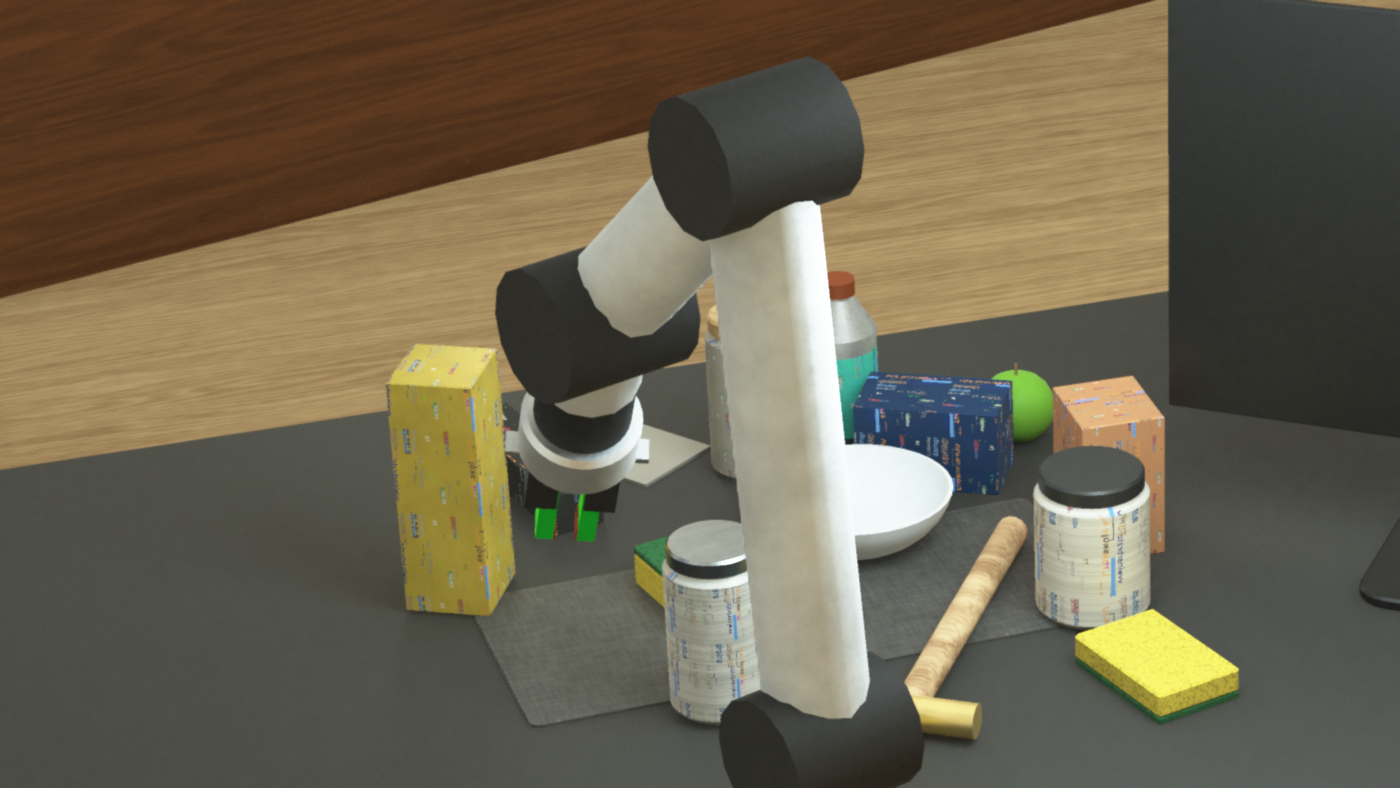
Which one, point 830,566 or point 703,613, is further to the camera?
point 703,613

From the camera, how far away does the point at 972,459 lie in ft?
11.252

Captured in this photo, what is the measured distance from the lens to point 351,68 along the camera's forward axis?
616.9cm

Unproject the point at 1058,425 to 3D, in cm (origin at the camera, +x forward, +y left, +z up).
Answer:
(333.9, -28.7, -2.5)

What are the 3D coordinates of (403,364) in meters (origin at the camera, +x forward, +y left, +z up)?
(3.249, 0.231, 0.023)

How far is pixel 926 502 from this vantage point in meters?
3.387

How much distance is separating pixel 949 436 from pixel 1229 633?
1.084 ft

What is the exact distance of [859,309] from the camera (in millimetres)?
3487

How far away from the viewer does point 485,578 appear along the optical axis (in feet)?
10.751

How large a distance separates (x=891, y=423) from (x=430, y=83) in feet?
9.542

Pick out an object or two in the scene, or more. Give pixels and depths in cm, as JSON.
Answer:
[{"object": "sponge", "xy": [1156, 666], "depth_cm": 312.1}]

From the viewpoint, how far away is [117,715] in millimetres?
3187

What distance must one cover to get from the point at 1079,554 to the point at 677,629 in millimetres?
326

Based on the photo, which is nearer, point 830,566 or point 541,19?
point 830,566

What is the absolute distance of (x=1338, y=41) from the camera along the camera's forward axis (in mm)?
3135

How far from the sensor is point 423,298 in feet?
19.510

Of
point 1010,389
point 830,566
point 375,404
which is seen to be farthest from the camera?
point 375,404

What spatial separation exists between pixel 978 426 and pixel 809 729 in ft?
2.436
